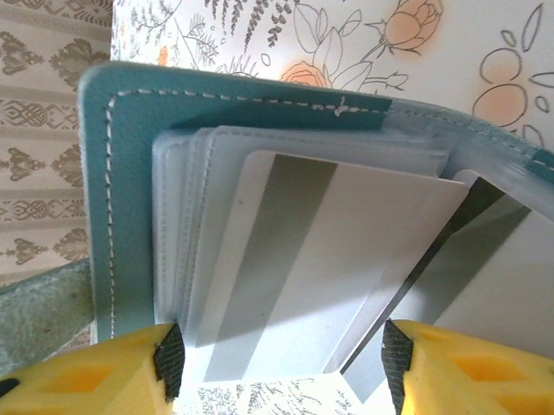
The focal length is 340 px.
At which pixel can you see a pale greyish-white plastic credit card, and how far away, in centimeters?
(347, 251), 8.4 centimeters

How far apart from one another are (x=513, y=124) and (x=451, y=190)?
0.027 meters

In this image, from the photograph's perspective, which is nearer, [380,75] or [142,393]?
[142,393]

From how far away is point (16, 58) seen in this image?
16.15 inches

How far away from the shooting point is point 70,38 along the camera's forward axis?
16.92 inches

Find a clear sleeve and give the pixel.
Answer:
(193,224)

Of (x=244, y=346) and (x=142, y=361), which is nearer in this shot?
(x=142, y=361)

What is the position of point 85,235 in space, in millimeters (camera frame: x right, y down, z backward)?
(-314, 45, -562)

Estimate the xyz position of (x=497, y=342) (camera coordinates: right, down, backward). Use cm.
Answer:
(5.2, 3.2, -8.0)

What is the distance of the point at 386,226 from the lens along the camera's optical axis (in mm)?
81

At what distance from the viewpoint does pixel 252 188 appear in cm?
6.7

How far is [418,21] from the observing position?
4.08 inches

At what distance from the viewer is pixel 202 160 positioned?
61mm

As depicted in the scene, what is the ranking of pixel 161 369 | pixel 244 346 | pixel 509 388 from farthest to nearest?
1. pixel 244 346
2. pixel 161 369
3. pixel 509 388

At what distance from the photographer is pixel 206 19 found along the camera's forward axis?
21.1cm

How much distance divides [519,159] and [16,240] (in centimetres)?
61.7

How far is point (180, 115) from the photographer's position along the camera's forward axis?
0.062 meters

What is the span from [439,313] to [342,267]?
0.099 ft

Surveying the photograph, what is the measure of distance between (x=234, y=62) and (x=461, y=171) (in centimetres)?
14.6
